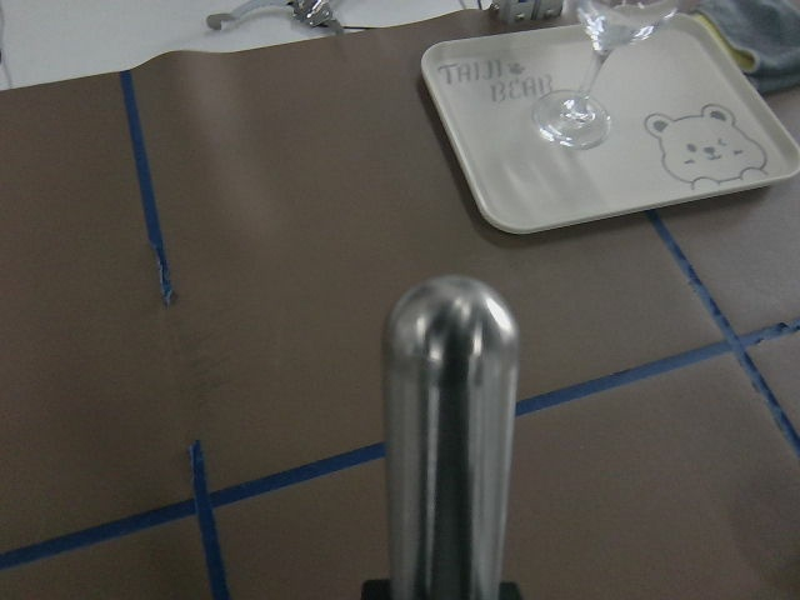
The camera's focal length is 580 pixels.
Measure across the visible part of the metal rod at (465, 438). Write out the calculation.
True size ~ 2.3 cm
Endpoints: (386, 438), (511, 438)
Apparent size = 511 - 386 = 125 px
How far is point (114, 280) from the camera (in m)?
0.407
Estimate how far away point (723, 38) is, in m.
0.525
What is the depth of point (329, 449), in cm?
37.4
